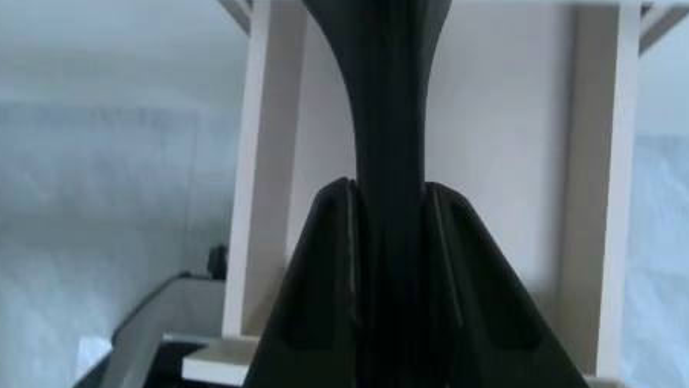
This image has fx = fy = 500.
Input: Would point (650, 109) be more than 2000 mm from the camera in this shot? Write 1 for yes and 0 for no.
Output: 0
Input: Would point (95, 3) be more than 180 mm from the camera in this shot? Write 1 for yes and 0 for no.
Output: 1
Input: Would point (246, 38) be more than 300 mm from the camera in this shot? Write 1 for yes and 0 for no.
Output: 1
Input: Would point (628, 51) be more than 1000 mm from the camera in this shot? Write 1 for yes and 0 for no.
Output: 0
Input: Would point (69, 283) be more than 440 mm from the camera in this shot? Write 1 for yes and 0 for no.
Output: 1
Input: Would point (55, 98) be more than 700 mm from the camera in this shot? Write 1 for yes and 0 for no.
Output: 1
